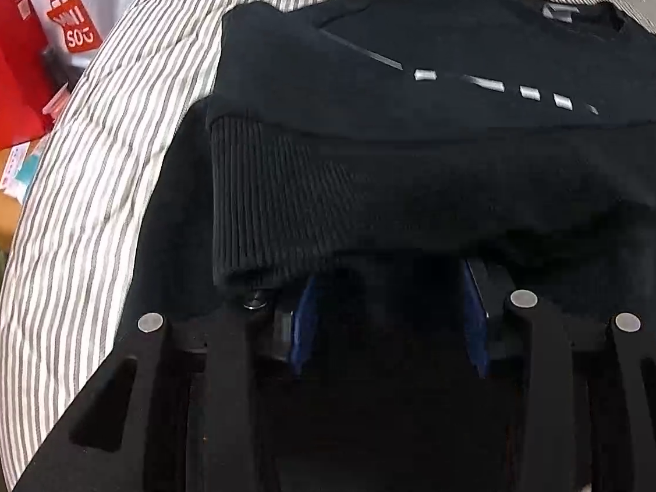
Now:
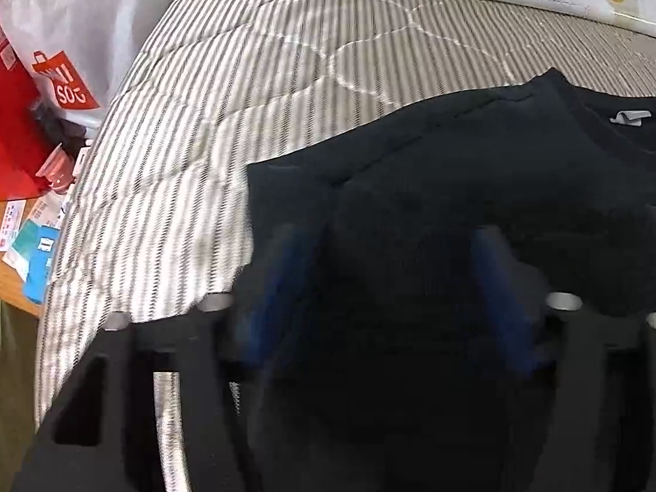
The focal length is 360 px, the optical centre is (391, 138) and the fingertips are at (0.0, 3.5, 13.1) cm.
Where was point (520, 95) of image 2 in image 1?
out of view
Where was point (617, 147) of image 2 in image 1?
[542, 24]
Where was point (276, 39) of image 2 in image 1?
out of view
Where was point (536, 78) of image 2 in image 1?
out of view
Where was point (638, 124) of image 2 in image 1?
[569, 20]
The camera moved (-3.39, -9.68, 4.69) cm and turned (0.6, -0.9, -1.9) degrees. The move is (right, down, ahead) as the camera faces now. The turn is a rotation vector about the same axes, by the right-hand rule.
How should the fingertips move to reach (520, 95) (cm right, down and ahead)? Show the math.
Match in image 1: out of view, so can't triangulate
Depth by eye ≈ 24.3 cm
Right of the camera ≈ 9.2 cm
Down from the camera ≈ -3.1 cm
Offset = (right, down, depth) - fingertips = (9.2, -3.1, 24.3) - (0.0, 3.5, 13.1) = (9.2, -6.6, 11.2) cm
Would closing now pinch that exact spot? no
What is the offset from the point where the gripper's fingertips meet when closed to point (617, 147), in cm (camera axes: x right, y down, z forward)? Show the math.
Match in image 1: (542, 24)
Lens distortion: too large to triangulate
Depth by eye ≈ 23.0 cm
Right of the camera ≈ 16.8 cm
Down from the camera ≈ 0.7 cm
Offset = (right, down, depth) - fingertips = (16.8, 0.7, 23.0) - (0.0, 3.5, 13.1) = (16.8, -2.8, 9.9) cm
Would closing now pinch that exact spot? no
